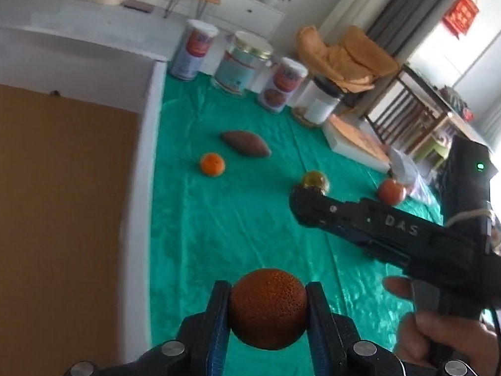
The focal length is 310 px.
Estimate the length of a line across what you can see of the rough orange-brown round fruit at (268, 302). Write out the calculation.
Physical span ≈ 3.1 cm
Endpoints: (268, 268), (268, 350)
Span in pixels = 350 - 268 = 82 px
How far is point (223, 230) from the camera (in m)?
0.39
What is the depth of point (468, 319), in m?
0.17
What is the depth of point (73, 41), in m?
0.30
